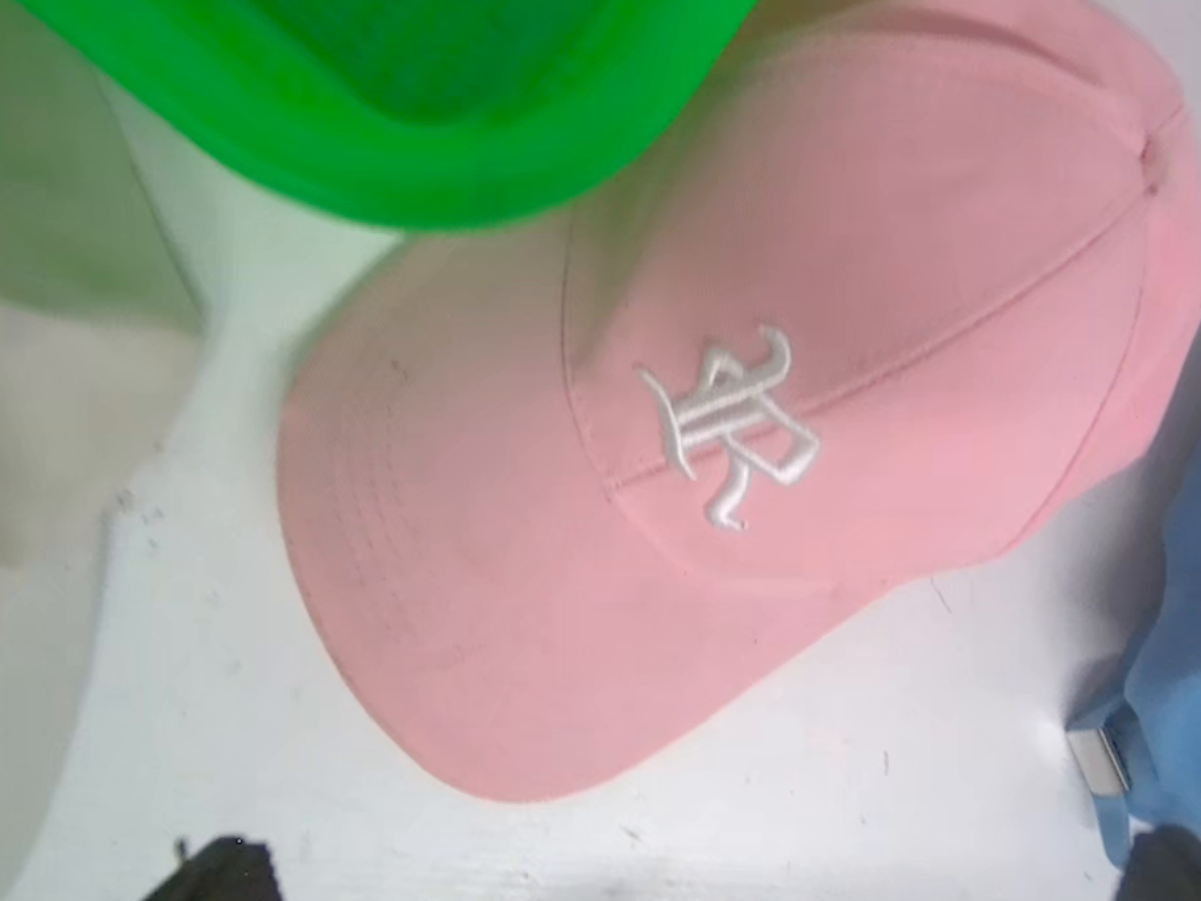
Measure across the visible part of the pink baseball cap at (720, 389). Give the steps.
Real size ≈ 24.5 cm
Endpoints: (344, 674), (1159, 59)
Size in the image = sqrt((1159 - 344)^2 + (674 - 59)^2) = 1021 px
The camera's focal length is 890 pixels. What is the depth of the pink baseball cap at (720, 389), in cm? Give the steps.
Distance = focal length * real size / size in the image = 890 * 24.5 / 1021 = 21.4 cm
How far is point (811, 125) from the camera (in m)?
0.200
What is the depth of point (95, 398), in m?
0.200
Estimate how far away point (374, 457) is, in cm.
23.5
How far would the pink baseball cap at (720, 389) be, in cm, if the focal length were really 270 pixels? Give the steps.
Distance = focal length * real size / size in the image = 270 * 24.5 / 1021 = 6.5 cm
